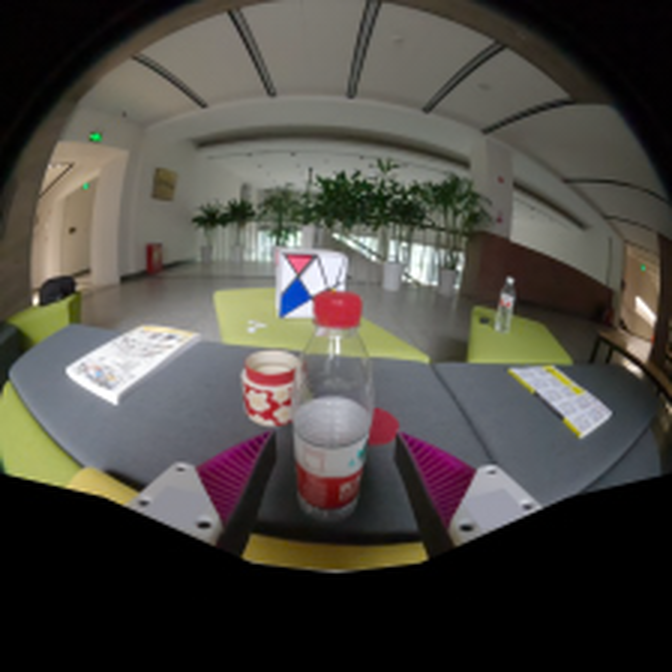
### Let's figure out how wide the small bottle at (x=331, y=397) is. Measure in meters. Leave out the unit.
0.060

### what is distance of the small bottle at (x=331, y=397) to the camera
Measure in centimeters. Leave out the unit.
17.6

